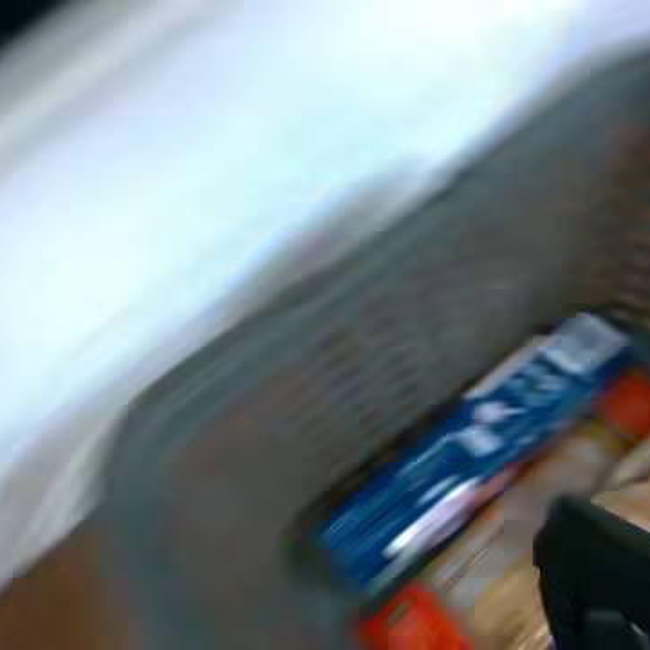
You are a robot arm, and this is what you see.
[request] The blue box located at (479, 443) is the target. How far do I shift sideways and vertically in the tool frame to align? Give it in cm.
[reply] 16.7 right / 18.8 down
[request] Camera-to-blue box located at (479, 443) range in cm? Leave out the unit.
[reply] 41.9
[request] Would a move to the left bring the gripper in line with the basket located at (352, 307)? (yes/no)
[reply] No.
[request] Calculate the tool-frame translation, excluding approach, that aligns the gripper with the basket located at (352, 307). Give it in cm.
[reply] 6.0 right / 6.3 down
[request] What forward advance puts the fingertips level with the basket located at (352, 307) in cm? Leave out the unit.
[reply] 22.8
